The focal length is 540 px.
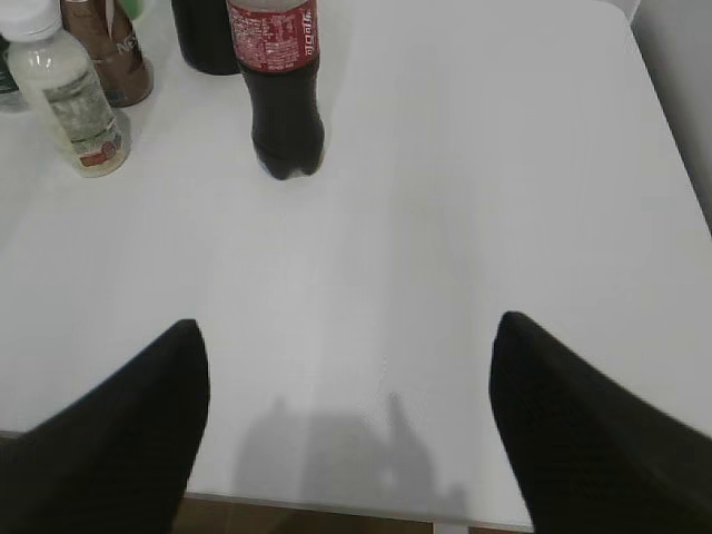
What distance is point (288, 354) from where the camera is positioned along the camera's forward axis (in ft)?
1.214

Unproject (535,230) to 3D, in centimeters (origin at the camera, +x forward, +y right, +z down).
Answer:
(42.9, 13.9, -1.2)

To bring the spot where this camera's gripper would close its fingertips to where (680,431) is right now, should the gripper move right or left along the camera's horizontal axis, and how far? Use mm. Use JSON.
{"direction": "right", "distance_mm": 45}

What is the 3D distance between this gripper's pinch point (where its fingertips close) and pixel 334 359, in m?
0.252

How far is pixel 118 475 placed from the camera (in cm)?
7.8

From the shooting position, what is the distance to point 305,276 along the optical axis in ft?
1.327

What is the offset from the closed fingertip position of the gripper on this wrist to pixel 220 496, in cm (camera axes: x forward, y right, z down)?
(20.0, -7.9, 12.1)

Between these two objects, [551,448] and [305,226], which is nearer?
[551,448]

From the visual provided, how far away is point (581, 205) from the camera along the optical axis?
44.4 centimetres

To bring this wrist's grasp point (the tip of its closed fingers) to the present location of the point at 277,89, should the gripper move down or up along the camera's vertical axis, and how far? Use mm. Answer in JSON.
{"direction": "up", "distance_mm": 134}

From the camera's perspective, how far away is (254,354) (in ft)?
1.214

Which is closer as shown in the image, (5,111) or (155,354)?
(155,354)

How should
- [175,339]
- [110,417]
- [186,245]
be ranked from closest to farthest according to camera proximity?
[110,417] < [175,339] < [186,245]

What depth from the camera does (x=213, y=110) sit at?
504mm

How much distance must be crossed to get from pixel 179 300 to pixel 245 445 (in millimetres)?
116

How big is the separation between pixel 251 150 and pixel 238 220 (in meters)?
0.076

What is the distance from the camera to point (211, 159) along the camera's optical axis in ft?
1.542

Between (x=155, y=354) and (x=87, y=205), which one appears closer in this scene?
(x=155, y=354)

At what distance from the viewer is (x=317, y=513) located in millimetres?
319

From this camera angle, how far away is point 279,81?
0.374 m

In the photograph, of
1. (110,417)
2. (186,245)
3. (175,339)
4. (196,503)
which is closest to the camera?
(110,417)

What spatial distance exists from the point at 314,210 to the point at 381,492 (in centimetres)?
21.5

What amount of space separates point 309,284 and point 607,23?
43.7 cm

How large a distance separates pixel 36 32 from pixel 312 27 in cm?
17.6

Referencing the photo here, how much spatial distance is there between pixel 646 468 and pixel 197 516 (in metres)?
0.310

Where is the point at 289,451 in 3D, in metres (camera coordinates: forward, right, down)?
(0.335, -0.042, 0.125)

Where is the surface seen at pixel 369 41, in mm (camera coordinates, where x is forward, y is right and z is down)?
(564, 12, -211)
